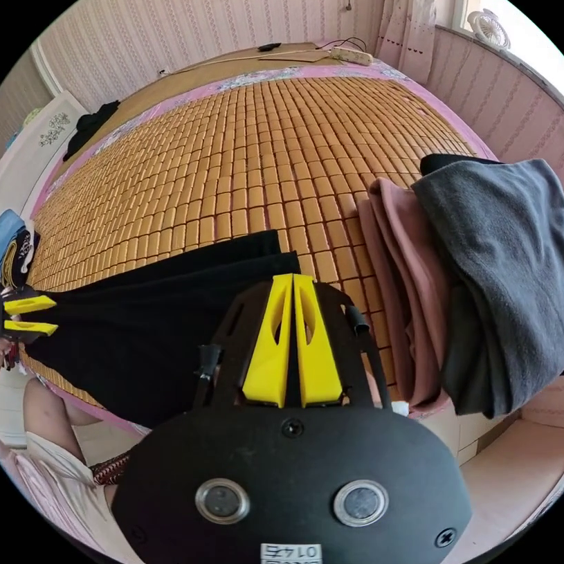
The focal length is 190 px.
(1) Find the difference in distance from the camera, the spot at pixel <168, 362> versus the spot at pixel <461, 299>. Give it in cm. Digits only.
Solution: 8.0
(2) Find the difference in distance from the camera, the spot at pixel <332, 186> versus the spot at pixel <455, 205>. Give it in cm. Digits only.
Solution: 10.5
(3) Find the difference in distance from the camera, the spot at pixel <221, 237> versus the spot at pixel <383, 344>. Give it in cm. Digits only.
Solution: 5.7
